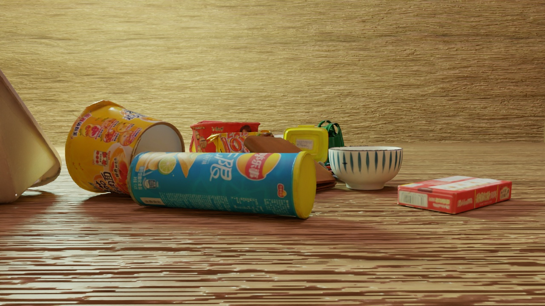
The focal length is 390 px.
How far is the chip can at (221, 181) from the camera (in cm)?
44.9
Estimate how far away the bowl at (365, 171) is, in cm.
63.0
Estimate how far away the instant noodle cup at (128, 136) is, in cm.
56.1
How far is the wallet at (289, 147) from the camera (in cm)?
62.3
